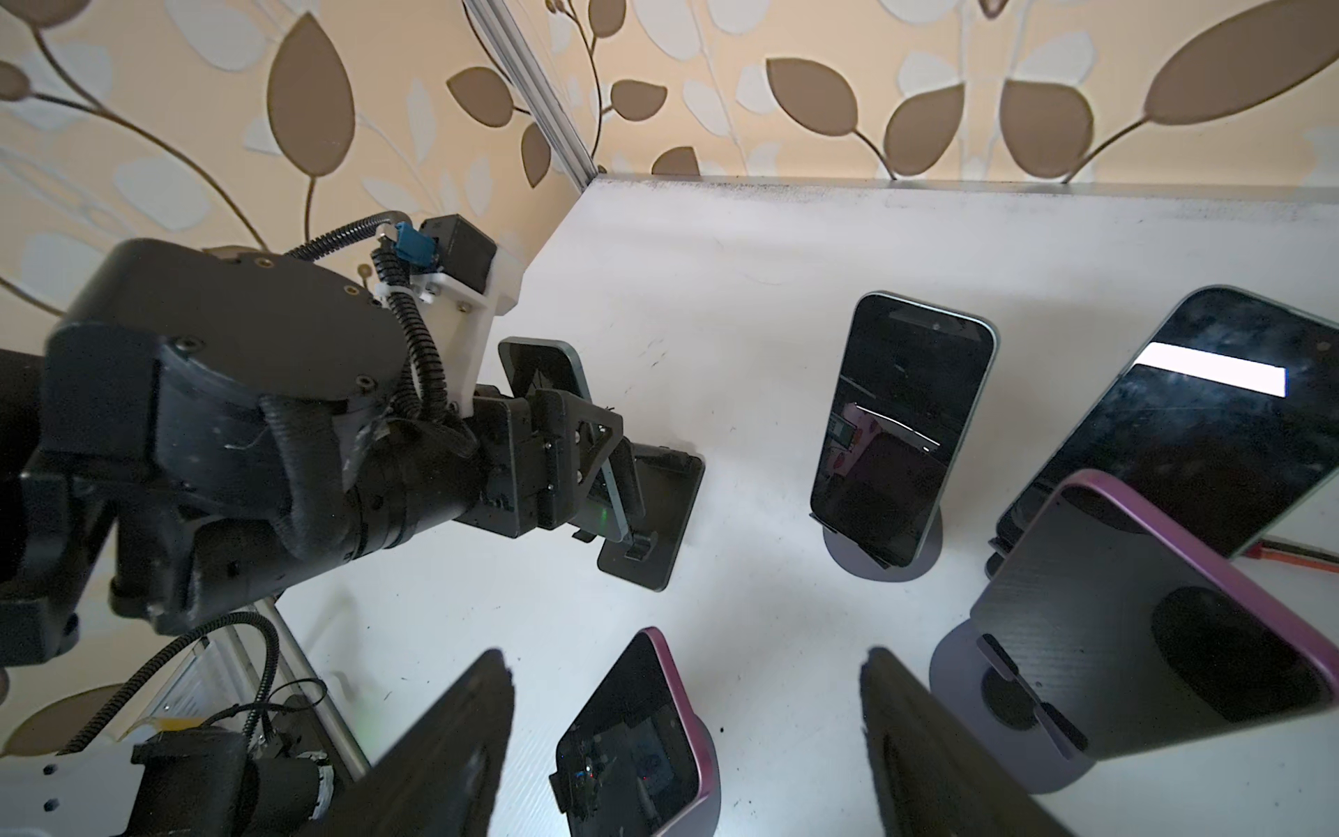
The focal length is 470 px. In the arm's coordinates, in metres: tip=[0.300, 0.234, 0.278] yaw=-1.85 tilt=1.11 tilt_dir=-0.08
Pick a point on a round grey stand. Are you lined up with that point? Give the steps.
Round grey stand: at (1025, 751)
Where the gripper would land if it went straight down: (838, 734)
Offset right in the image: about 0.099 m
Offset up in the image: about -0.009 m
Image right, in the arm's axes = (cos(yaw), sin(yaw)) = (cos(-1.85), sin(-1.85)) = (-0.276, -0.961)
Image up, in the arm's axes = (-sin(yaw), cos(yaw)) = (0.961, -0.276)
Move = offset right * image right + offset up * image up = 0.099 * (-0.276, -0.961) + (-0.009) * (0.961, -0.276) = (-0.036, -0.093) m
New position = tip + move = (0.300, 0.234) + (-0.036, -0.093) = (0.264, 0.141) m
Distance to move = sqrt((-0.036)^2 + (-0.093)^2) = 0.100 m
Lined up (within 0.02 m)? 0.100 >= 0.02, so no
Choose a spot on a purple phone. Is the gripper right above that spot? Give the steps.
Purple phone: at (1146, 643)
Where the gripper would land if it went straight down: (838, 734)
Offset right in the image: about 0.120 m
Offset up in the image: about 0.017 m
Image right, in the arm's axes = (cos(yaw), sin(yaw)) = (cos(-1.85), sin(-1.85)) = (-0.276, -0.961)
Image up, in the arm's axes = (-sin(yaw), cos(yaw)) = (0.961, -0.276)
Move = offset right * image right + offset up * image up = 0.120 * (-0.276, -0.961) + 0.017 * (0.961, -0.276) = (-0.017, -0.120) m
New position = tip + move = (0.300, 0.234) + (-0.017, -0.120) = (0.283, 0.114) m
Distance to move = sqrt((-0.017)^2 + (-0.120)^2) = 0.121 m
Lined up (within 0.02 m)? 0.121 >= 0.02, so no
